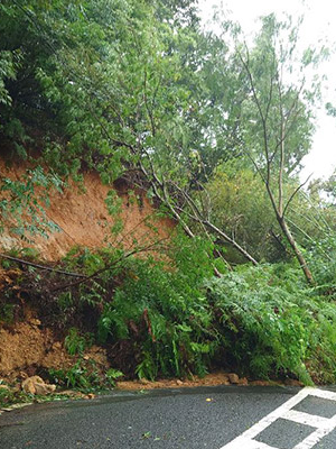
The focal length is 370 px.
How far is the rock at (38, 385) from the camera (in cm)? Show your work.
Edges: (20, 385), (56, 386)
Physical span: about 39.2 cm
Span in pixels = sqrt((56 - 20)^2 + (386 - 385)^2) = 36 px
Distance = focal length * physical span / span in pixels = 370 * 39.2 / 36 = 402.9 cm
